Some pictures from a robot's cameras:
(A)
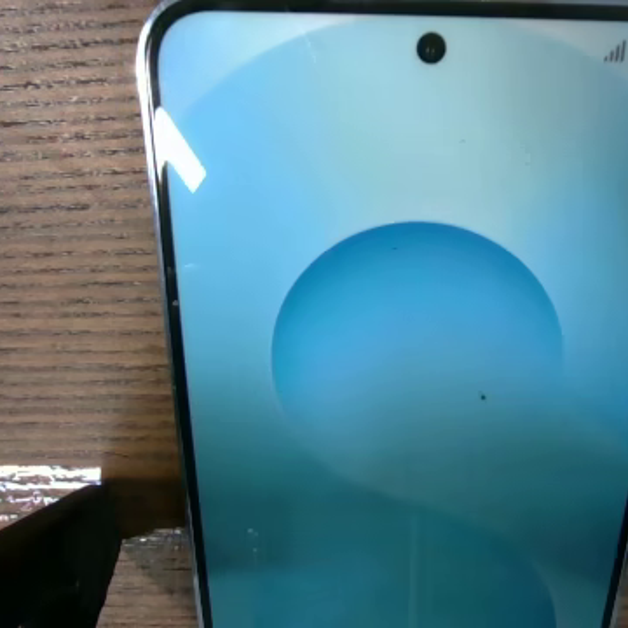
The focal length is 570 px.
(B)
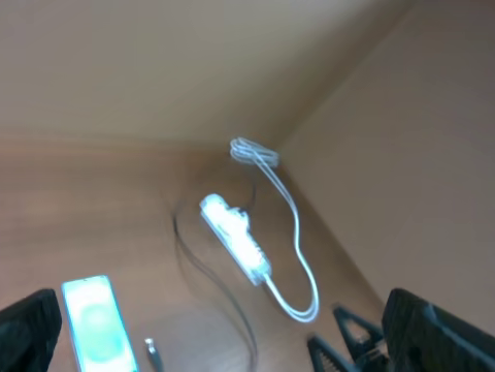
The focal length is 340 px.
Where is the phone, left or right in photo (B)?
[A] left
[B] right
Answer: [A] left
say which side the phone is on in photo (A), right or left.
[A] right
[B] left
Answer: [A] right
